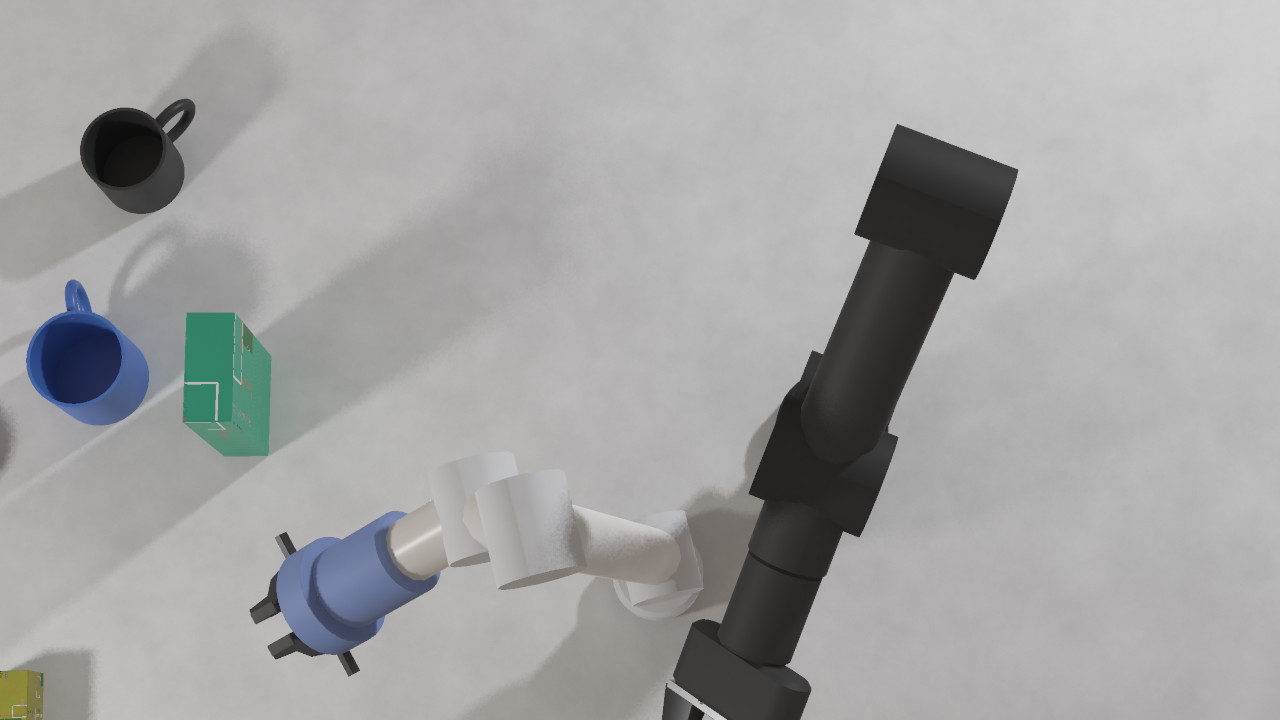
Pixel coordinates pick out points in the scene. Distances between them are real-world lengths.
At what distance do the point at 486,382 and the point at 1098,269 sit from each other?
550 millimetres

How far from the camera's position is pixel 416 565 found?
1.474 m

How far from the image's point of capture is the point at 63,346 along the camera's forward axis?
1.900 m

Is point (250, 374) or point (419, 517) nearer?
point (419, 517)

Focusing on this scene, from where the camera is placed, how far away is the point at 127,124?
192.1 cm

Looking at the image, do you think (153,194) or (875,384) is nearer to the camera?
(875,384)

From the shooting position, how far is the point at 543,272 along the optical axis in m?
1.934

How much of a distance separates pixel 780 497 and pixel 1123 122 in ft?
2.269

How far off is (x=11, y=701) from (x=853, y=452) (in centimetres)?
80.0

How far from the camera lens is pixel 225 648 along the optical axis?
1.868 meters

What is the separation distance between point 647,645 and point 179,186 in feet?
1.908

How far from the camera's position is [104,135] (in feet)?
6.287

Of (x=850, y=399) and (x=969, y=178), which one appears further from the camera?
(x=850, y=399)

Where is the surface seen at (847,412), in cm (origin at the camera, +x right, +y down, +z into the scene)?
(13.3, 3.4, 140.3)

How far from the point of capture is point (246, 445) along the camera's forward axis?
6.050 ft

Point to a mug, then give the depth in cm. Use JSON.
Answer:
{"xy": [86, 364], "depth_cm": 191.4}

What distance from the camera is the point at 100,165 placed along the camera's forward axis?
6.354ft

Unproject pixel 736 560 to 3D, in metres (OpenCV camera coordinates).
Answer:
(0.083, 0.173, 1.882)
